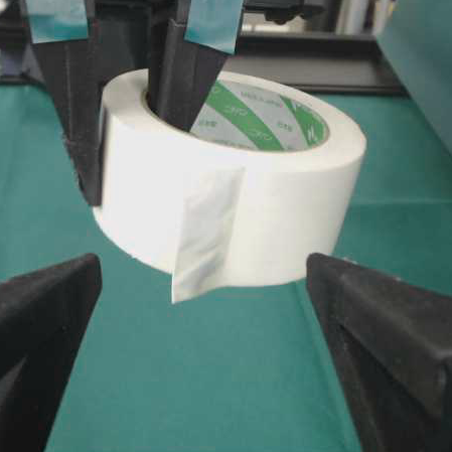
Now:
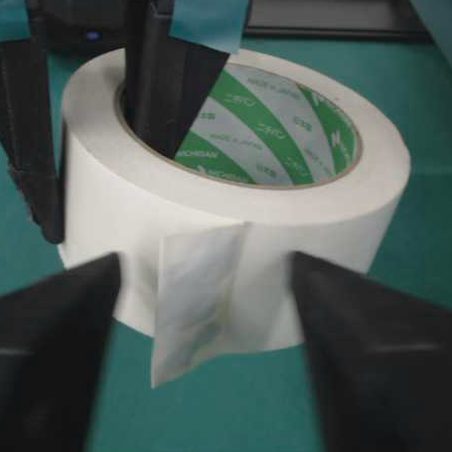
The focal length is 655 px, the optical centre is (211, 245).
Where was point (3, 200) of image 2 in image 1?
[30, 223]
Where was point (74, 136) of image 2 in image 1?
[113, 116]
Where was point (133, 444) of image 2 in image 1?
[145, 415]
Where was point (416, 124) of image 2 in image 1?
[393, 163]
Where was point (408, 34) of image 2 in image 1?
[386, 89]
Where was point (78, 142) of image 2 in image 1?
[116, 119]
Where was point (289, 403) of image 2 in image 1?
[280, 384]
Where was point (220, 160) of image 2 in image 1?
hidden
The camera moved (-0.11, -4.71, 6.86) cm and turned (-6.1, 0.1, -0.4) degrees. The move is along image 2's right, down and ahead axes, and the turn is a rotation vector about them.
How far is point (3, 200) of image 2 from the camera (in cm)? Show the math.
Match in image 1: (30, 223)
Lens distortion: small
With the camera's turn undone = (30, 223) rotated by (6.1, -0.1, 0.4) degrees = (27, 151)
Parallax in y = 151 − 200 = -49 px
Pixels from centre = 151 − 245 = -94 px
Depth = (focal length × move down − pixels from centre × move ahead) / parallax = (655 × (-4.71) − (-94) × 6.86) / (-49) = (-3085.05 − (-644.84)) / (-49) = -2440.21 / (-49) = 49.8 cm
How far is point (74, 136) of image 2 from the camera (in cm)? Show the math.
Match in image 1: (113, 116)
Lens distortion: small
With the camera's turn undone = (113, 116) rotated by (6.1, -0.1, 0.4) degrees = (110, 41)
Parallax in y = 41 − 136 = -95 px
Pixels from centre = 41 − 245 = -204 px
Depth = (focal length × move down − pixels from centre × move ahead) / parallax = (655 × (-4.71) − (-204) × 6.86) / (-95) = (-3085.05 − (-1399.44)) / (-95) = -1685.61 / (-95) = 17.7 cm
